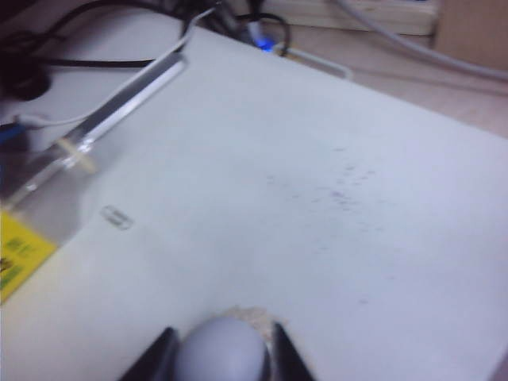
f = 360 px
the power strip sideways distance from gripper:
Right 157 millimetres
fingers-to-power strip vertical offset, tool frame:
Up 56 millimetres
the yellow label left or right of hand:
Left
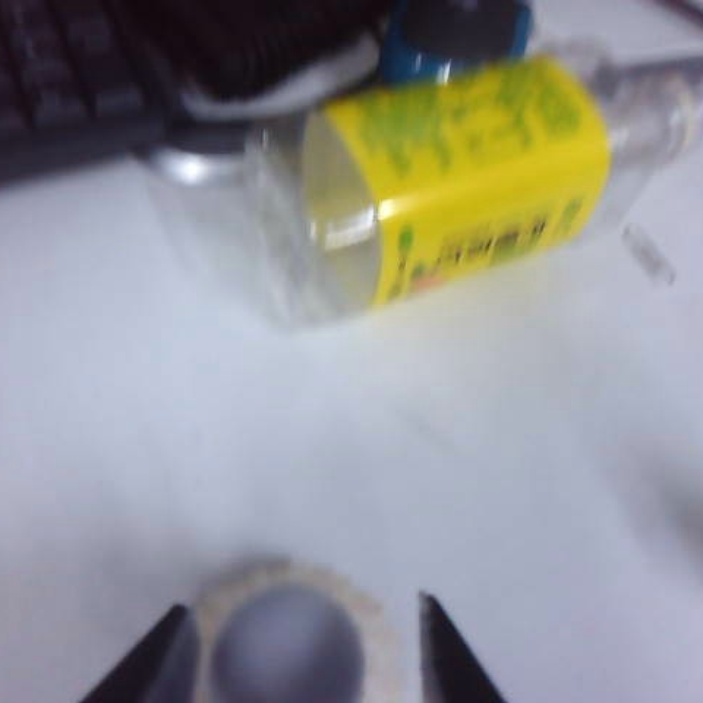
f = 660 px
the keyboard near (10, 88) sideways distance from gripper:
Left 112 millimetres
fingers-to-yellow label vertical offset, tool frame:
Up 32 millimetres
the yellow label left or right of hand:
Right
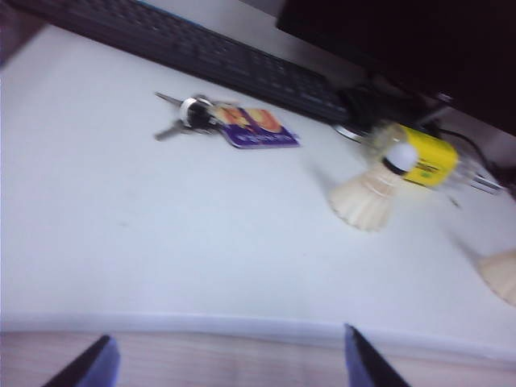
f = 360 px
the yellow label sideways distance from gripper:
Right 226 millimetres
fingers-to-keyboard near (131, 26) vertical offset, tool frame:
Up 44 millimetres
the keyboard left or right of hand:
Left
